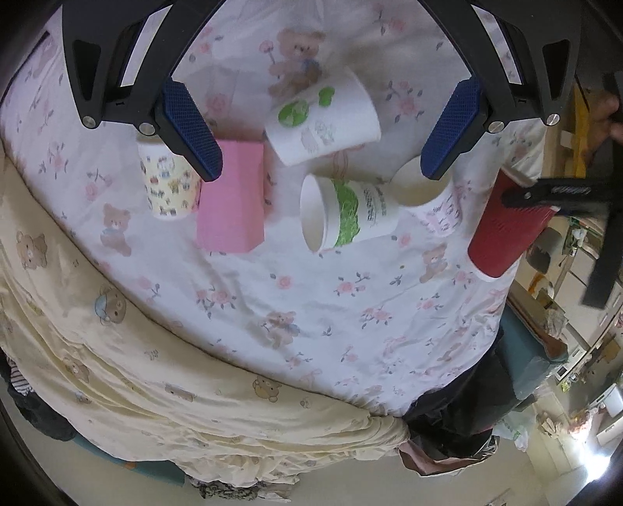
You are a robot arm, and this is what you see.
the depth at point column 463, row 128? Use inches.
Seen from the camera, point column 463, row 128 lies at a depth of 2.7 in.
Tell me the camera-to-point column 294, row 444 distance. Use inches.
The depth of point column 294, row 444 is 18.7 in.
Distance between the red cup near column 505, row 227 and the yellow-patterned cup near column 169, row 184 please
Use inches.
The yellow-patterned cup near column 169, row 184 lies at a distance from the red cup near column 505, row 227 of about 12.6 in.
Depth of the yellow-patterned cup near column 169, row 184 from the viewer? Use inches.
From where the picture was taken, the yellow-patterned cup near column 169, row 184 is about 6.2 in away.
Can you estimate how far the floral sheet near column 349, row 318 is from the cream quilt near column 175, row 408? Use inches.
The vector from the cream quilt near column 175, row 408 to the floral sheet near column 349, row 318 has a length of 14.4 in.
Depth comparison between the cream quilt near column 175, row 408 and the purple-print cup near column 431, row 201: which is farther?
For the cream quilt near column 175, row 408 versus the purple-print cup near column 431, row 201, the deeper object is the cream quilt.
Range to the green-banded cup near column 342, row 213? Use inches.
The green-banded cup near column 342, row 213 has a depth from the camera of 7.6 in.
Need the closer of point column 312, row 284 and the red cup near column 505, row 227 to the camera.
In the depth comparison of point column 312, row 284 and the red cup near column 505, row 227, the closer one is the red cup near column 505, row 227.
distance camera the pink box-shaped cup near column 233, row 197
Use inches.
In camera coordinates, the pink box-shaped cup near column 233, row 197 has a depth of 7.2 in.
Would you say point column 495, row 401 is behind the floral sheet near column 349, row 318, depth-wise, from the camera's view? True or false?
true
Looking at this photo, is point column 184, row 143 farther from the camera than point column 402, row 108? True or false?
false
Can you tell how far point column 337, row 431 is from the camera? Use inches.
From the viewpoint of this photo, point column 337, row 431 is 17.7 in away.
